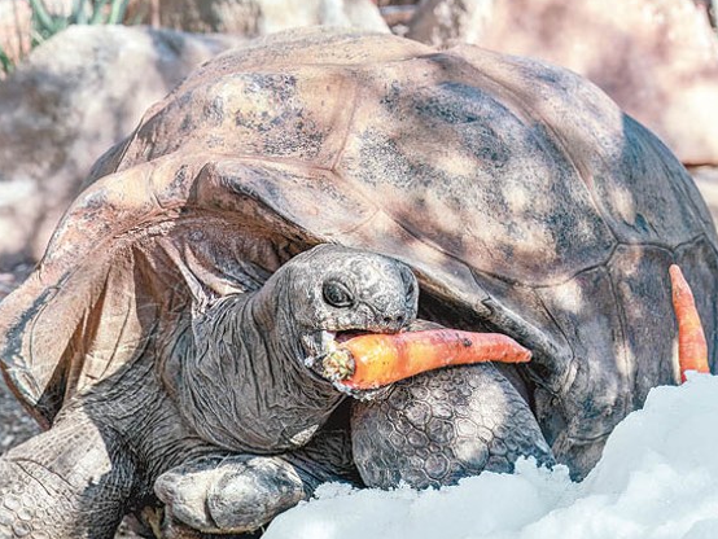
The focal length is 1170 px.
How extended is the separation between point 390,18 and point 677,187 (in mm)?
7517

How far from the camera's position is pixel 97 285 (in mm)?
2631

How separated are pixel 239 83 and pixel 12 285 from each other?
351 centimetres

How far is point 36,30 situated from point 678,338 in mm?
7113

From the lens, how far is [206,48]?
657 cm

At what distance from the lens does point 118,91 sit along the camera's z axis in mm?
6203

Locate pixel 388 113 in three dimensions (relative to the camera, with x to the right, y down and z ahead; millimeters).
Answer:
(64, -345, 2594)

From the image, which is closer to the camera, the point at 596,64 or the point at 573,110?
the point at 573,110

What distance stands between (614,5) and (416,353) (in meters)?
4.92

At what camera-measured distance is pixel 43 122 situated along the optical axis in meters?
6.32

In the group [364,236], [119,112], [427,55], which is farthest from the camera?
[119,112]

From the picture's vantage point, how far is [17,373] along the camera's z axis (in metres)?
2.68

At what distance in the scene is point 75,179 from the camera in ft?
20.5

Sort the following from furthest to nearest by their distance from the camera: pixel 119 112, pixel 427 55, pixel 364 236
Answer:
pixel 119 112 → pixel 427 55 → pixel 364 236

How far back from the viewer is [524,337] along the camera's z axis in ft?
7.59

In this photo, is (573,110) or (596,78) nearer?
(573,110)

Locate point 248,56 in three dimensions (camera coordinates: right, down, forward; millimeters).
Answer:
(-279, -537, 2957)

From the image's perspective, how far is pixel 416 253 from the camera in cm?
232

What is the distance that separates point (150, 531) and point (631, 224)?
136cm

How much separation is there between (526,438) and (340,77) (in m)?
0.98

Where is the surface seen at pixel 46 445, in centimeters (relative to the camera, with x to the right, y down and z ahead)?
(-68, 38, 254)

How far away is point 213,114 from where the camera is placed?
2627 millimetres

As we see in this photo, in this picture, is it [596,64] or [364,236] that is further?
[596,64]
